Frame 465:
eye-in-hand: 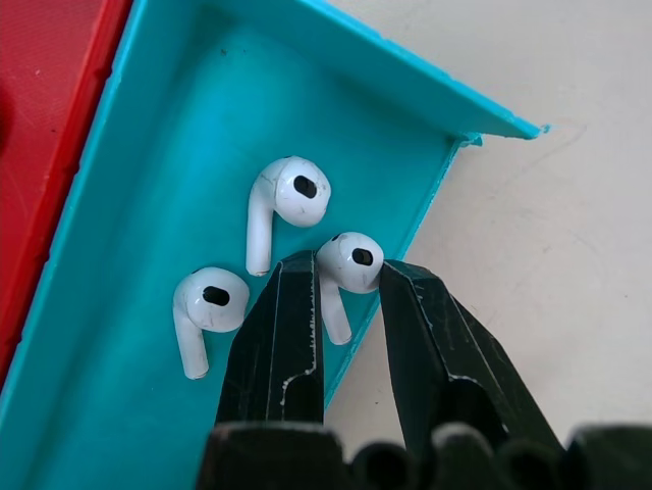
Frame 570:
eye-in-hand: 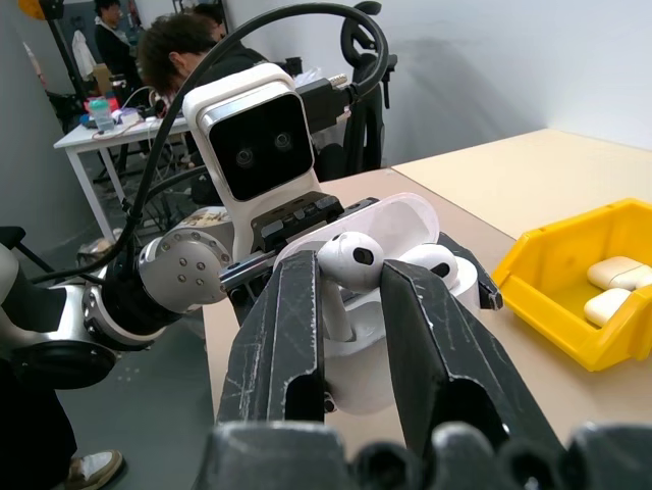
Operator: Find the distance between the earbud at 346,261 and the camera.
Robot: About 95mm
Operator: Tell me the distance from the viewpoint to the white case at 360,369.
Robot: About 114mm
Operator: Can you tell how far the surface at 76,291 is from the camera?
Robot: About 290mm
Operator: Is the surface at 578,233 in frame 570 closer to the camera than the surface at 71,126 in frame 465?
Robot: Nope
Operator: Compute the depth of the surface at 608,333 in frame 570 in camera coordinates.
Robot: About 277mm
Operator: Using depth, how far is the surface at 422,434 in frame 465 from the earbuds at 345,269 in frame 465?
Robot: About 38mm
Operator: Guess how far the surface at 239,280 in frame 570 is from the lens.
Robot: About 152mm
